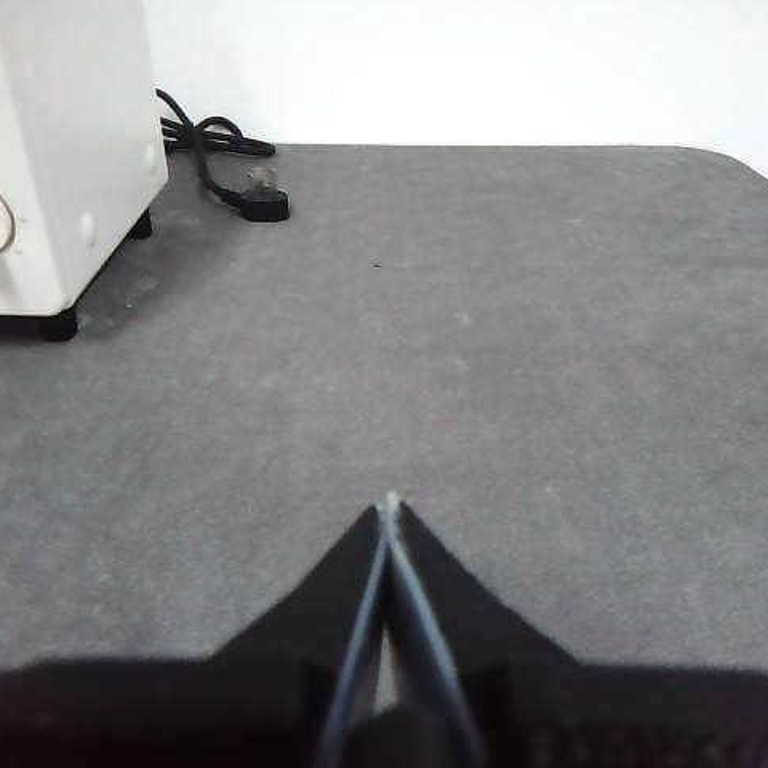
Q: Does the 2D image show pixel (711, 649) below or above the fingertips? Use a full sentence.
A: In the 2D image, pixel (711, 649) is below the fingertips.
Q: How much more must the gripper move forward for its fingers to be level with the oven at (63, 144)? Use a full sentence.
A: Projected onto the approach axis, the distance from the fingertips to the oven at (63, 144) comes to 0.261 m.
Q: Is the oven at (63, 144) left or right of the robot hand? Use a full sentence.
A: Aligning the TCP with the oven at (63, 144) requires a shift to the left.
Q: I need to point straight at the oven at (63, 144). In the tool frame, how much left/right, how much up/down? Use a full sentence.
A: The gripper should go 0.162 m to the left and 0.052 m up.
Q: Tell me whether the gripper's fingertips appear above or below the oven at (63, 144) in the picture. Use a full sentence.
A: The gripper's fingertips appear below the oven at (63, 144) in the picture.
